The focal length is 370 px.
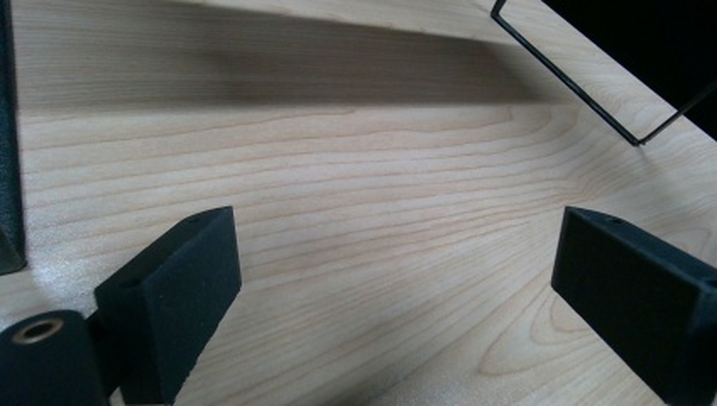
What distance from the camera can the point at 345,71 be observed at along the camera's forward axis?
23.1cm

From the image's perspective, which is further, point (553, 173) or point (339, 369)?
point (553, 173)

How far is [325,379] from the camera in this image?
116 millimetres

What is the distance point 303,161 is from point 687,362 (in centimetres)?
14.4

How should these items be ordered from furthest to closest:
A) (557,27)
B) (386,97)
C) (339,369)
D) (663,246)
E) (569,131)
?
(557,27) > (569,131) > (386,97) > (339,369) > (663,246)

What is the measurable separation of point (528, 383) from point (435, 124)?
15.0cm

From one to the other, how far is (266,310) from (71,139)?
0.10m

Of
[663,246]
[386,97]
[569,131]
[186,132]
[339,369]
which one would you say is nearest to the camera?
[663,246]

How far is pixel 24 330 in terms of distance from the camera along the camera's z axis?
0.165ft

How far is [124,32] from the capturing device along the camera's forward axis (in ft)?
0.59

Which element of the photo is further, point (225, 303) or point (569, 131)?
point (569, 131)

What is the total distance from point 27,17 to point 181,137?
0.09m

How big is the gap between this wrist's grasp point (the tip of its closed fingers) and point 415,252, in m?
0.05

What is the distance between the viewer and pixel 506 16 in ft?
1.41

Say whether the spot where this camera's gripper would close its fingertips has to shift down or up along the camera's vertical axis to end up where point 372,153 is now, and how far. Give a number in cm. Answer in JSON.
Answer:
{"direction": "up", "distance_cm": 3.4}

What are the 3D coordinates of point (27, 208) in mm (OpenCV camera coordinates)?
(-104, 2, 115)

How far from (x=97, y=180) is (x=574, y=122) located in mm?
338

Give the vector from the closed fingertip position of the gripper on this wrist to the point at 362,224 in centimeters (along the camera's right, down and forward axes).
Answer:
(-0.8, 0.2, 4.7)

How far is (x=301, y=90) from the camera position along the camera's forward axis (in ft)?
0.66

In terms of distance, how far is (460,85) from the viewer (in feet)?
0.91

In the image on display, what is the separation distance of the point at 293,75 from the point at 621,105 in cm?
35.6

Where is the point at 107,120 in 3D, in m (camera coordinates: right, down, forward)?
(-0.100, -0.033, 0.145)

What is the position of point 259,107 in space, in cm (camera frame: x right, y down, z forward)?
(-4.9, -4.8, 18.2)

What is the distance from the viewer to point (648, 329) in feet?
0.22

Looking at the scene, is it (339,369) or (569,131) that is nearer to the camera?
(339,369)

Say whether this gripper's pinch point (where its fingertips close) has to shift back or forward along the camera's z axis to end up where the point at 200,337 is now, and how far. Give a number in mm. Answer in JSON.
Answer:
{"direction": "back", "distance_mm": 38}

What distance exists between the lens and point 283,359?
11.5 centimetres
